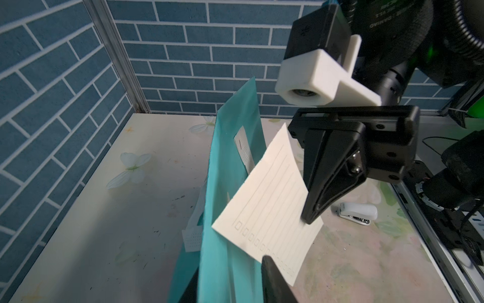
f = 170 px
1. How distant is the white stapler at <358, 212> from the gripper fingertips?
Around 33.7 centimetres.
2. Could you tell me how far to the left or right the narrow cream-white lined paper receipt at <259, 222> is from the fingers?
Right by 1.6 centimetres.
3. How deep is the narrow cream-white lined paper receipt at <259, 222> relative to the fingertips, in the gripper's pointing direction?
Around 2.5 centimetres.
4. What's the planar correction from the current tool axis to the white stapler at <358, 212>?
Right by 23.9 centimetres / down by 14.2 centimetres.
